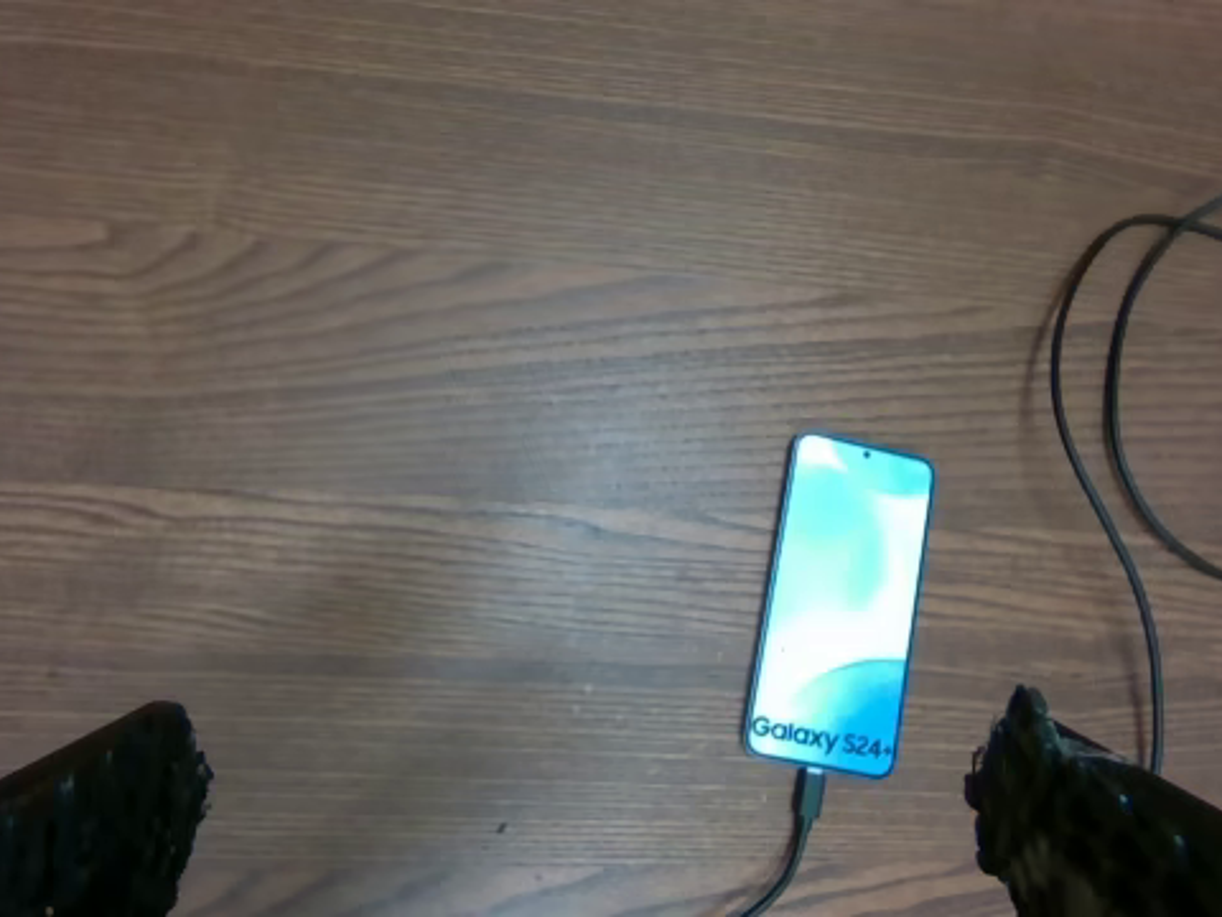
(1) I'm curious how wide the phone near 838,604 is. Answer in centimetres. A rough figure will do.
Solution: about 8 centimetres
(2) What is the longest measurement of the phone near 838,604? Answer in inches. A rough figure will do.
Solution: about 6 inches
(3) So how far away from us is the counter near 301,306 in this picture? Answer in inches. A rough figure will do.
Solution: about 15 inches
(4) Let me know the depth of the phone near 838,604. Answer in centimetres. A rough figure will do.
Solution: about 40 centimetres
